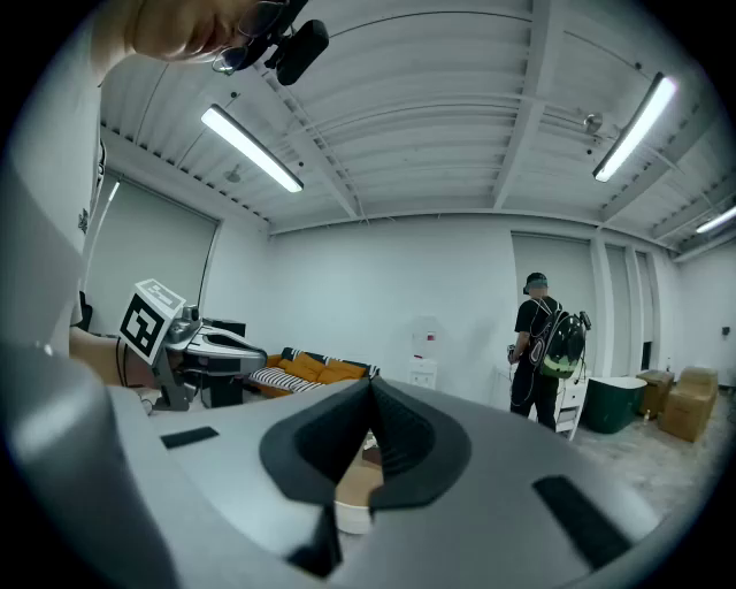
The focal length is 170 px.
pixel (x=345, y=219) or pixel (x=489, y=242) nearer to camera
Of pixel (x=489, y=242) and pixel (x=345, y=219), the one nearer the lens is pixel (x=489, y=242).
Of pixel (x=444, y=349) and pixel (x=308, y=278), which sits deeper in the scene?
In terms of distance to the camera, between pixel (x=444, y=349) and pixel (x=308, y=278) the larger belongs to pixel (x=308, y=278).
What depth would a depth sensor at the camera report for pixel (x=373, y=199) in m?
Pixel (x=373, y=199) lies at roughly 2.47 meters from the camera.
Need depth of pixel (x=411, y=331) from the camera. I need it in m.
Looking through the camera, pixel (x=411, y=331) is about 2.23 meters away.
i need the depth for pixel (x=406, y=290)
I need it in m.
Measured from the camera, pixel (x=406, y=290) is 2.35 meters away.
Distance from pixel (x=373, y=199) to pixel (x=411, y=331) in m?
The actual distance between pixel (x=411, y=331) and pixel (x=373, y=199) is close to 2.03 meters.
Estimate how far pixel (x=489, y=242) lies from pixel (x=406, y=290) in the physical scene. I need it in m.
Straight-line distance, pixel (x=406, y=290) to pixel (x=489, y=242): 1.36 meters.
Give an estimate of the distance between pixel (x=345, y=219) and pixel (x=444, y=349). I need it in m.
The direct distance between pixel (x=345, y=219) and pixel (x=444, y=349) works out to 2.44 meters.
